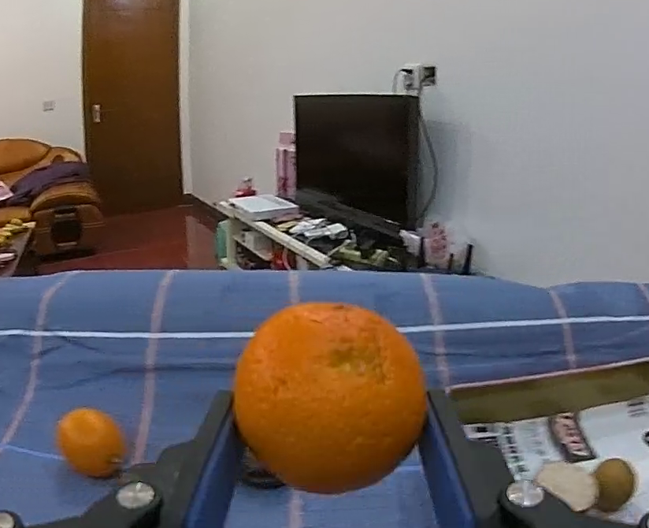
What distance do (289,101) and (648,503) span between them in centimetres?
250.9

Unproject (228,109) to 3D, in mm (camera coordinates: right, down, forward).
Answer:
(-679, -1095, 3268)

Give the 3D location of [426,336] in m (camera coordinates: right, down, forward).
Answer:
(0.063, 0.045, 0.292)

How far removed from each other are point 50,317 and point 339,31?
2002 mm

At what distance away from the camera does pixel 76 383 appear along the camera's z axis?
27.6cm

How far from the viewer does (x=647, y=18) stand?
850mm

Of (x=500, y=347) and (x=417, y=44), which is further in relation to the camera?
(x=417, y=44)

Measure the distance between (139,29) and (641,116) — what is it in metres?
4.04

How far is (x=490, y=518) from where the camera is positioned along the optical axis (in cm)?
7.0

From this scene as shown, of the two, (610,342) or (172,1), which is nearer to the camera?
(610,342)

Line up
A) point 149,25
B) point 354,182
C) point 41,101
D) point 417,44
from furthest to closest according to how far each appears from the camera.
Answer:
point 149,25 → point 41,101 → point 354,182 → point 417,44

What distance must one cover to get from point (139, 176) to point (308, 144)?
103.38 inches

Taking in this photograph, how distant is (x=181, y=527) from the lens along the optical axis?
70 millimetres

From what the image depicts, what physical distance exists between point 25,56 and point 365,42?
3.13 m

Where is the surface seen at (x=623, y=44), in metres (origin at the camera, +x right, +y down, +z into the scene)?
(0.730, -0.547, 0.932)

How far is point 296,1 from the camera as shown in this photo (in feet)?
7.38

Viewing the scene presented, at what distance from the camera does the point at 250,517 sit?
0.668ft

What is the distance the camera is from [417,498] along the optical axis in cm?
21.6

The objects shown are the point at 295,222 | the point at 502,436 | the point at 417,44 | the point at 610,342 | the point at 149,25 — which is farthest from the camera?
the point at 149,25

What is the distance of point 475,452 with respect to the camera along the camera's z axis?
89mm

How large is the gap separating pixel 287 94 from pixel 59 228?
5.658 ft

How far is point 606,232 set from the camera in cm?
108.6

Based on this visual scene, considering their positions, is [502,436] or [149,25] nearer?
[502,436]
